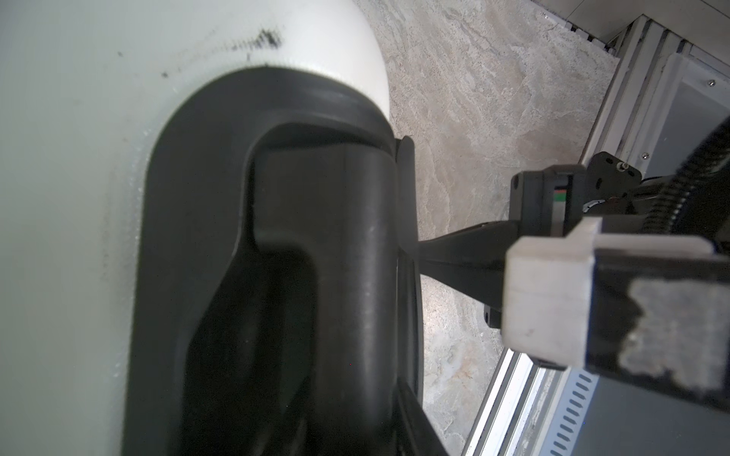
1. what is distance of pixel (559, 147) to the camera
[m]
~0.370m
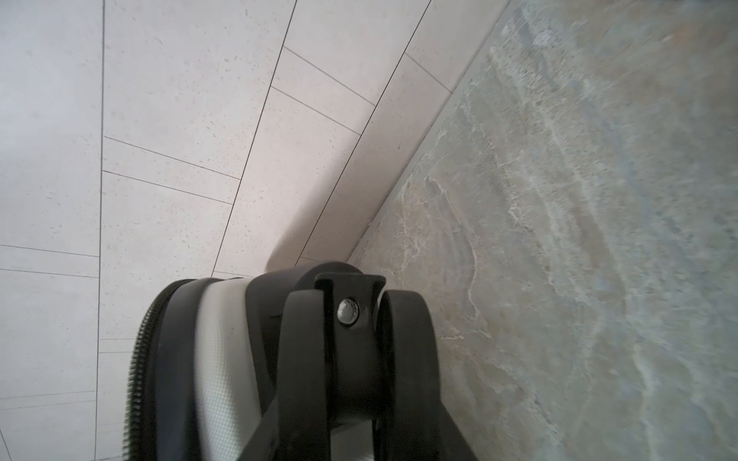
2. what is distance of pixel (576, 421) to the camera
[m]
~0.177m
